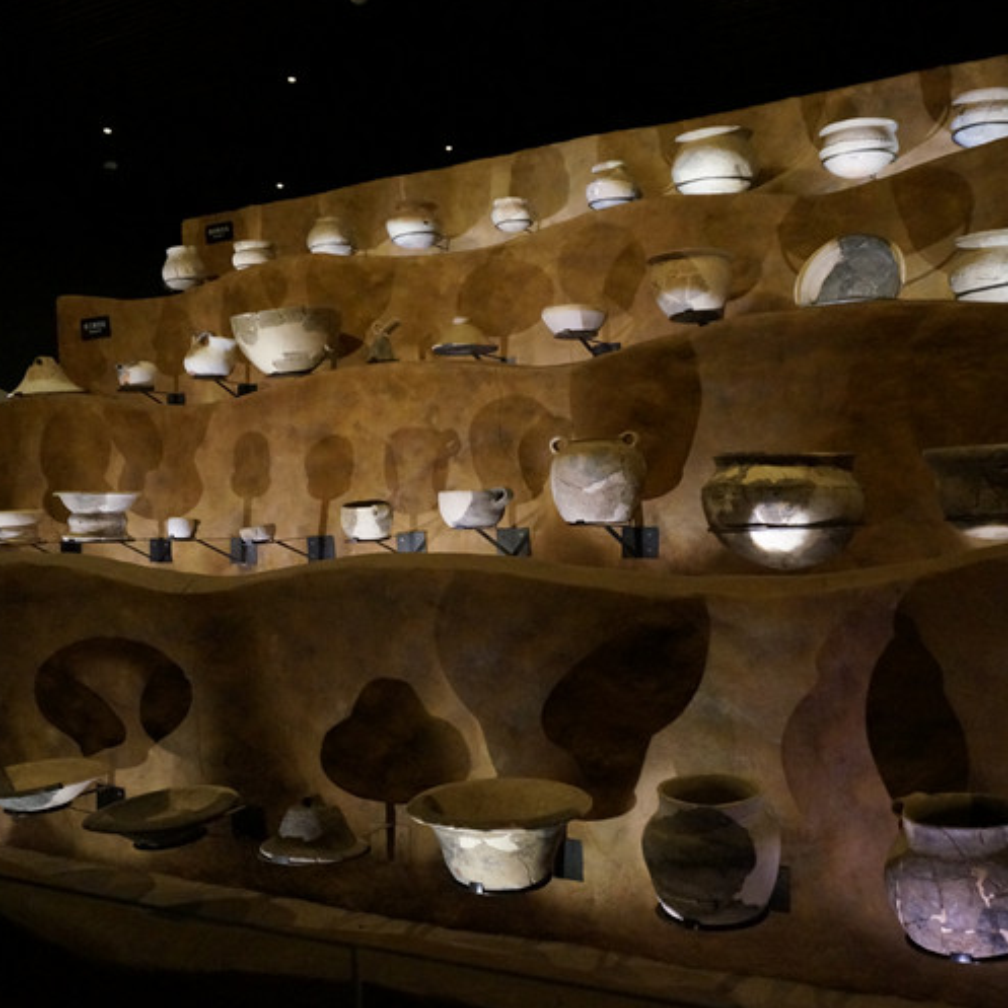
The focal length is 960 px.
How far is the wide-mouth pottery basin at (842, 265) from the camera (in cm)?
295.3
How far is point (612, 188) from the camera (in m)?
4.54
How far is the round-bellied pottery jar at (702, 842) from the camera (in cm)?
176.4
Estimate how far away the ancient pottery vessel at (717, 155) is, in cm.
394.9
